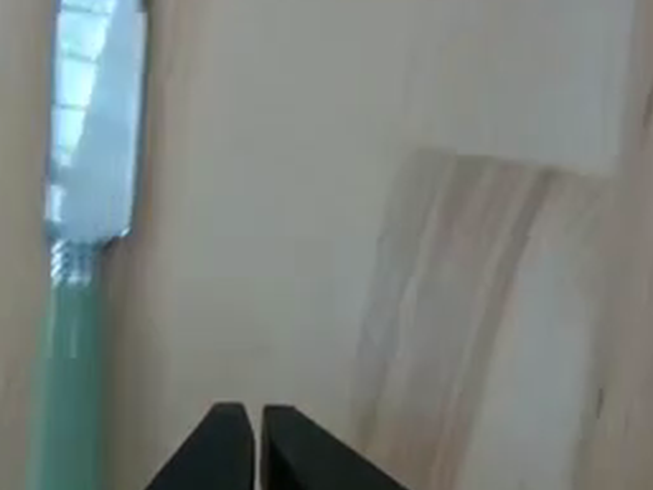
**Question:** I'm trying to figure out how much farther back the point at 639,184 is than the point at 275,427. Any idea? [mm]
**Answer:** 79

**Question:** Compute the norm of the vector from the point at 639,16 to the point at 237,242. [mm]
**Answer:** 96

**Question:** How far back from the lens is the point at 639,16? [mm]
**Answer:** 187

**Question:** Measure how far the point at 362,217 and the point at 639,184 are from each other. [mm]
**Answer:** 56

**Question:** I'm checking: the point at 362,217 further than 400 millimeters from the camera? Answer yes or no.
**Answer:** No.

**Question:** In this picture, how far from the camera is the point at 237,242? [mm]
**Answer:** 169

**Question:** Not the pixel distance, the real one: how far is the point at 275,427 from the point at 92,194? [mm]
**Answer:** 85

